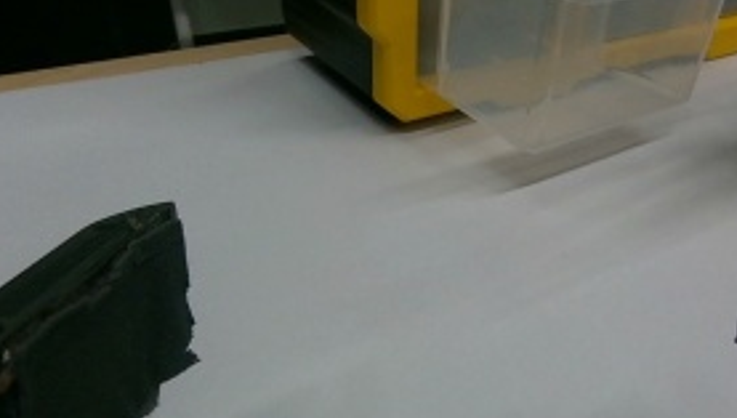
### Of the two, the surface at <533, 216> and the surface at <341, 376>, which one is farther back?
The surface at <533, 216>

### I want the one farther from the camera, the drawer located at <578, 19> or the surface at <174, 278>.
The drawer located at <578, 19>

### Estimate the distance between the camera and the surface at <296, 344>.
0.190 m

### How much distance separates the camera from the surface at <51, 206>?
0.261 m

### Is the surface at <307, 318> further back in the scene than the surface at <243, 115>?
No

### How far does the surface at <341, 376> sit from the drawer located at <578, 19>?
0.158 m

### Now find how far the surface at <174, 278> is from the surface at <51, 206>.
0.205 m

